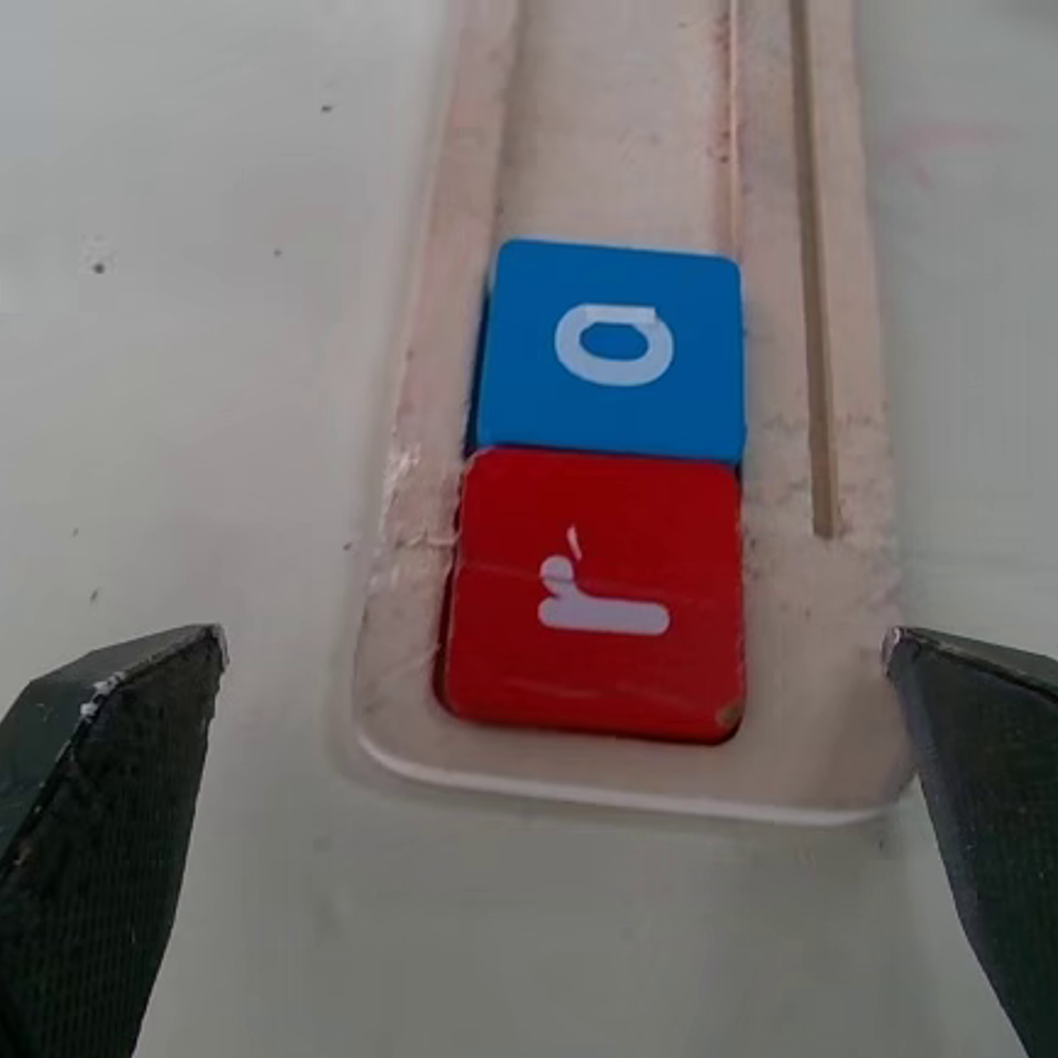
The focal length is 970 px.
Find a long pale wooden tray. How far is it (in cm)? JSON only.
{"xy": [660, 123], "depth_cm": 14.0}
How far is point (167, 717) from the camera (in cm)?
8.6
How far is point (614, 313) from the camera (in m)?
0.120
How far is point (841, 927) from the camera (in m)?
0.095
